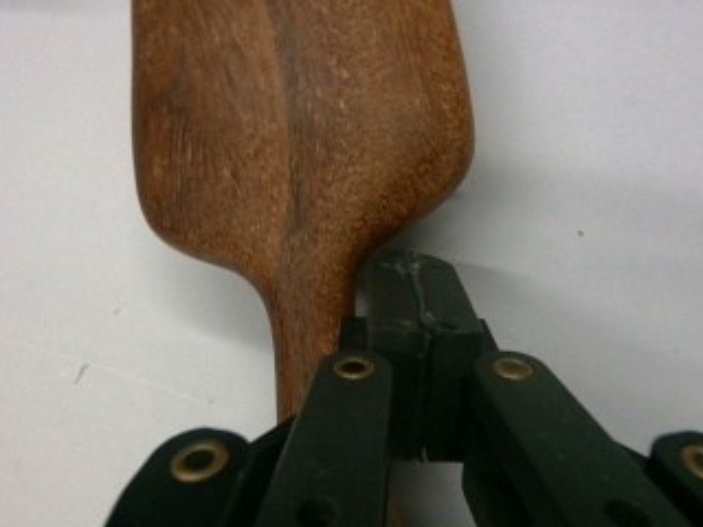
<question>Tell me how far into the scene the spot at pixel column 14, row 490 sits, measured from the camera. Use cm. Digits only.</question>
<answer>12.5</answer>
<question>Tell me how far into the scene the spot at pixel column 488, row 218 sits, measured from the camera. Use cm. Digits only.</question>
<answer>12.4</answer>
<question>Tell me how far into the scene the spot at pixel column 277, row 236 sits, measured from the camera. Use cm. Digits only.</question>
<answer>9.7</answer>
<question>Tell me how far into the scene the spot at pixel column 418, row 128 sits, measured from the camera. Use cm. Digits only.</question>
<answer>9.7</answer>
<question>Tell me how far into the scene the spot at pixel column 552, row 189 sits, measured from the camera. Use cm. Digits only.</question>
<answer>12.2</answer>
